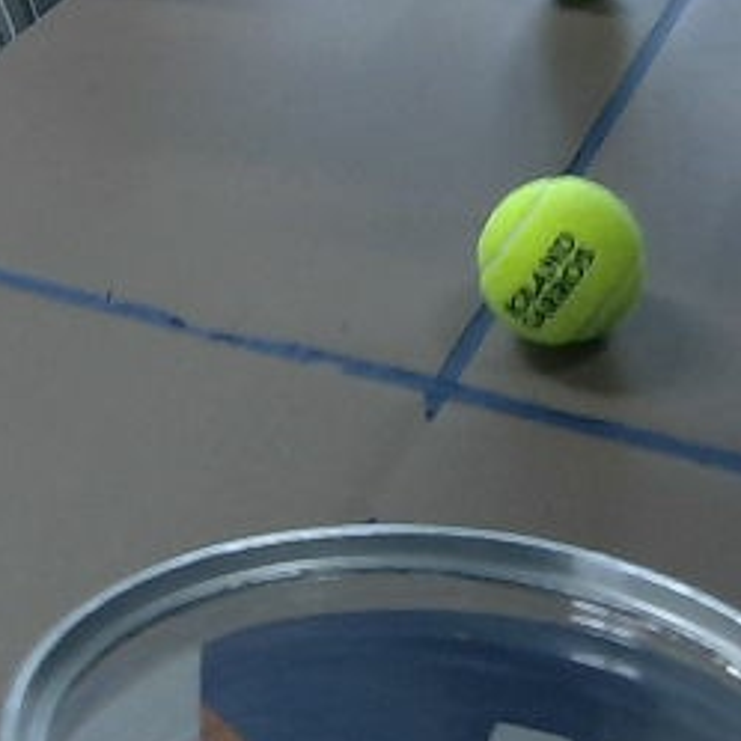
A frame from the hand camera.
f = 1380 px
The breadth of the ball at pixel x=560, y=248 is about 2.7 inches.
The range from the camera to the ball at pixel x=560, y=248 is 21.9 inches.
